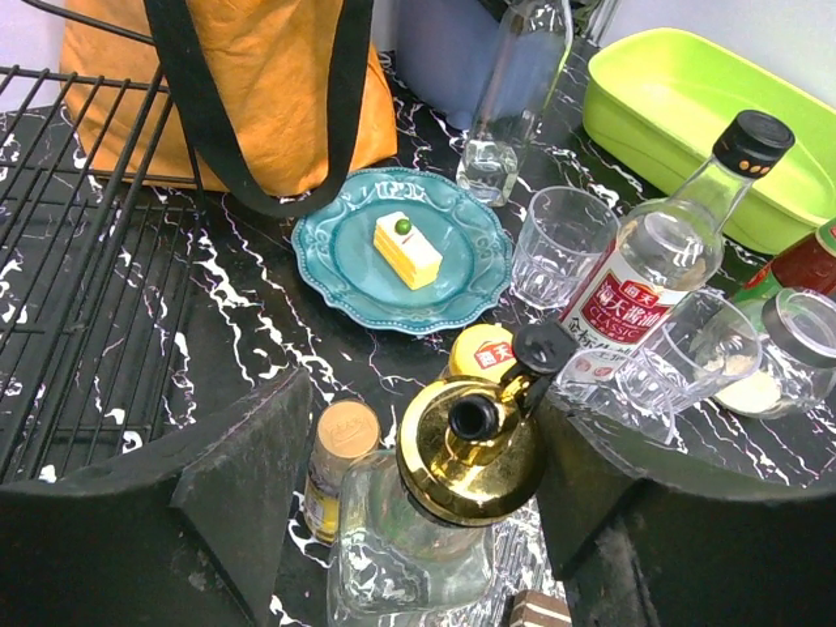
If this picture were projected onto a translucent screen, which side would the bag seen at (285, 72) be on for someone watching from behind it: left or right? right
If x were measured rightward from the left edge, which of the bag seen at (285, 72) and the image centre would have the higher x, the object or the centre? the centre
